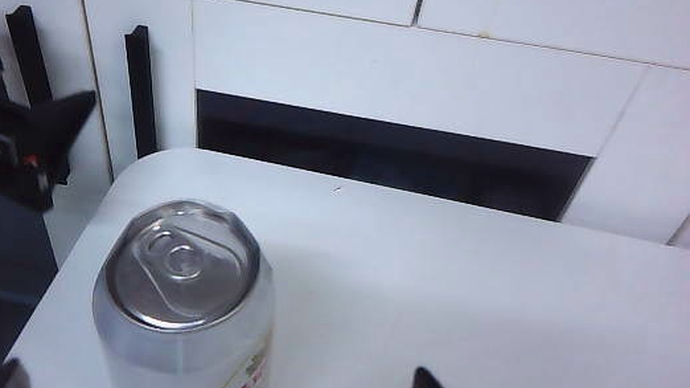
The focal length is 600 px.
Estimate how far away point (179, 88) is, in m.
0.404
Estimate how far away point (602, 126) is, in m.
0.359
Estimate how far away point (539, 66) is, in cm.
34.0
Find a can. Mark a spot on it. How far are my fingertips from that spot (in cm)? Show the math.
Where the fingertips would meet: pixel (218, 375), depth ≈ 9.6 cm
Can: pixel (183, 289), depth ≈ 19.6 cm
Ahead = object depth - fingertip depth = 19.6 - 9.6 = 10.0 cm
Right of the fingertips ≈ -2.1 cm
Down from the fingertips ≈ 1.1 cm
Distance = √(ahead² + right² + down²) = √(10.0² + (-2.1)² + 1.1²) = 10.3 cm
